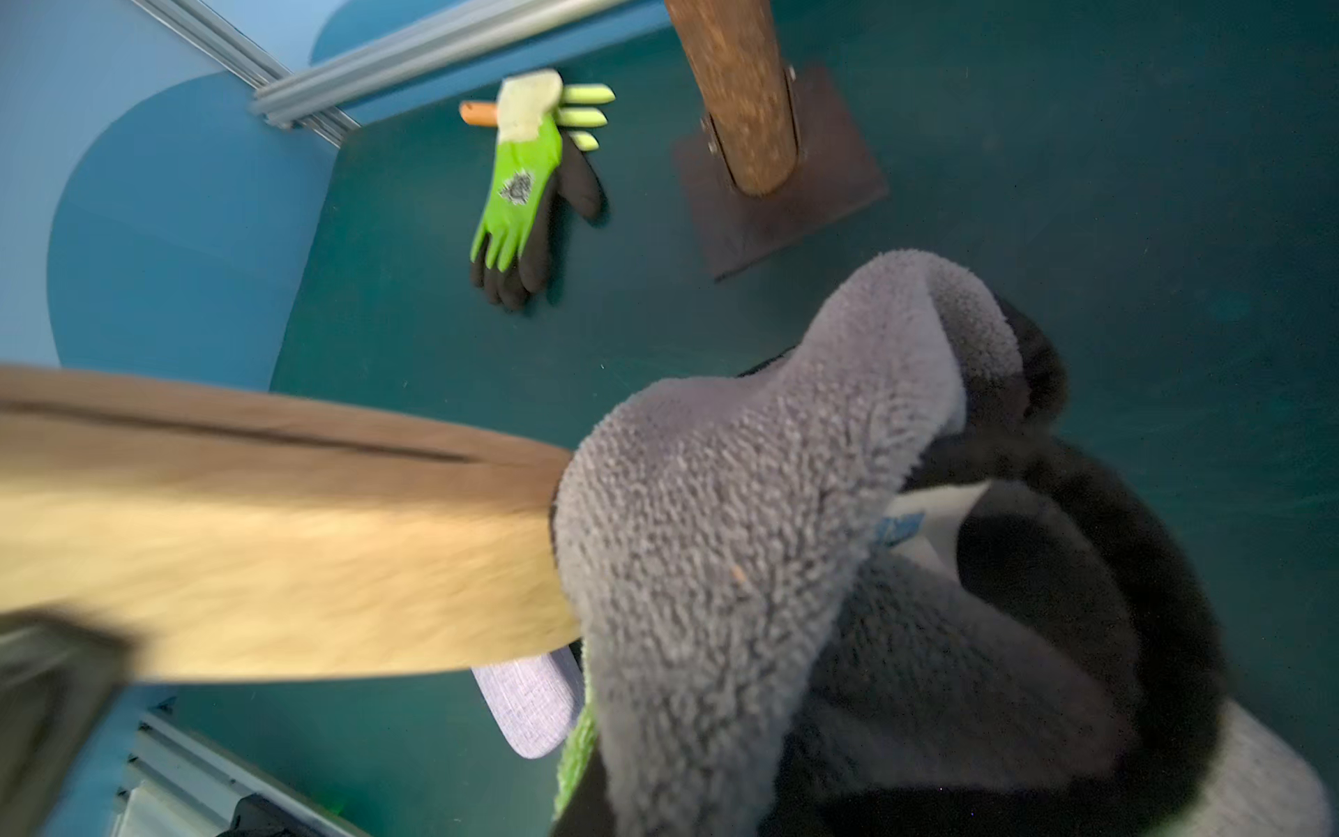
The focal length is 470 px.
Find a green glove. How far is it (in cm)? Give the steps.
Pixel: (541, 169)
Endpoints: (522, 307), (562, 85)
Span in pixels = √((562 − 522)² + (307 − 85)²) = 226 px
Actual span ≈ 23.3 cm
Distance = focal length × actual span ÷ span in pixels = 470 × 23.3 ÷ 226 = 48.5 cm
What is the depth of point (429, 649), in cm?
10.3
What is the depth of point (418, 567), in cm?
9.0
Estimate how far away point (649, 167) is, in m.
0.449
